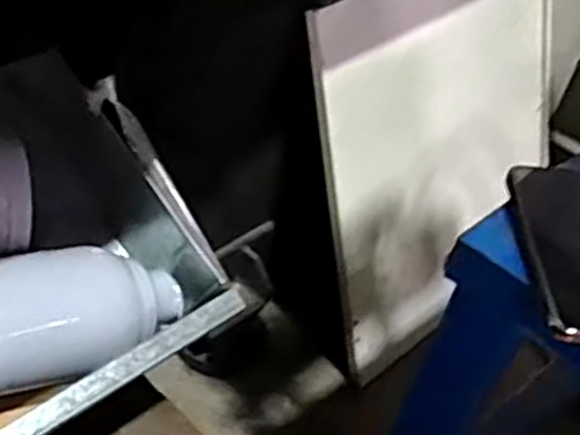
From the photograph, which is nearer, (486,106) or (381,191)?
(381,191)

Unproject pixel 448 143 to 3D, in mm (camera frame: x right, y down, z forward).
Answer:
(240, -111, 1307)

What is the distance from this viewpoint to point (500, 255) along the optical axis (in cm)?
58.6

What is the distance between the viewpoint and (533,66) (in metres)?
1.43

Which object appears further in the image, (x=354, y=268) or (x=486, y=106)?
(x=486, y=106)

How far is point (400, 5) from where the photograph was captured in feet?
3.90

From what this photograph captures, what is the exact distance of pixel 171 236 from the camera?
104.0 centimetres

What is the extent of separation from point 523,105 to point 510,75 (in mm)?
62

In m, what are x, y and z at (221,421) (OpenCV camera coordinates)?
(-0.105, 0.314, 1.222)

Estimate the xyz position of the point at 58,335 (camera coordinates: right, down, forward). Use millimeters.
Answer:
(-249, 127, 839)

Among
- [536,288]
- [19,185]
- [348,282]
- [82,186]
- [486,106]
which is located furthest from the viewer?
[486,106]

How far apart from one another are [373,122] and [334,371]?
41.2 cm

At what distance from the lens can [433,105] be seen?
1.28 meters

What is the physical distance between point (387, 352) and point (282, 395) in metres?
0.19

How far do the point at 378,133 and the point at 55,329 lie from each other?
1.885ft

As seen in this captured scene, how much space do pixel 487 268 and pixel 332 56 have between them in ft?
1.82

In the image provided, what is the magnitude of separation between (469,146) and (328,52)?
0.35m

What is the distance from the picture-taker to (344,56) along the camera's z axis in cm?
110.3

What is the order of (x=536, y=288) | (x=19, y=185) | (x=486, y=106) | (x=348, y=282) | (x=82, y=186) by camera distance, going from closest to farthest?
1. (x=536, y=288)
2. (x=19, y=185)
3. (x=82, y=186)
4. (x=348, y=282)
5. (x=486, y=106)

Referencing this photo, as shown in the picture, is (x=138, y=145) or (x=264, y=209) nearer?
(x=138, y=145)

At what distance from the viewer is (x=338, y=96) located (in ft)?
3.63

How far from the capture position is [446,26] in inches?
49.98

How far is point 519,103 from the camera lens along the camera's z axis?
142.3 centimetres
